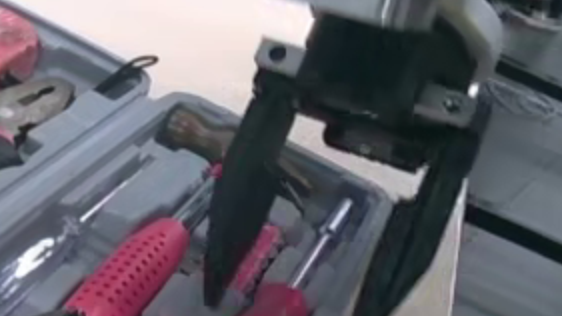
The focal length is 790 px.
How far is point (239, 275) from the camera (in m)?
0.29
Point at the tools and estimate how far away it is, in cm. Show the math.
Pixel: (125, 295)
Opposite edges: (119, 249), (161, 286)
Size in the image = √((161 − 119)² + (286 − 249)²) = 56 px
True size ≈ 2.0 cm
Depth = focal length × true size ÷ size in the image = 790 × 2.0 ÷ 56 = 28.2 cm
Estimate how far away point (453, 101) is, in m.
0.24
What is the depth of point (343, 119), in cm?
25.5
